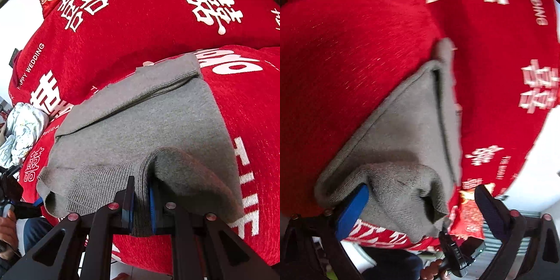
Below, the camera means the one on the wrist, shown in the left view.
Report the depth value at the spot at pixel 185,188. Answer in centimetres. Around 10.7 centimetres.
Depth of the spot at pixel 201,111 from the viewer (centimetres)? Around 14.8 centimetres.
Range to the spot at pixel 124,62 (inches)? Around 16.1 inches.
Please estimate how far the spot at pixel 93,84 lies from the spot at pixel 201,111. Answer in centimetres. Around 49.0 centimetres.
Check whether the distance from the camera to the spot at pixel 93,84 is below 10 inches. No.
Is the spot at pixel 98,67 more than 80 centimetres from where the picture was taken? No.
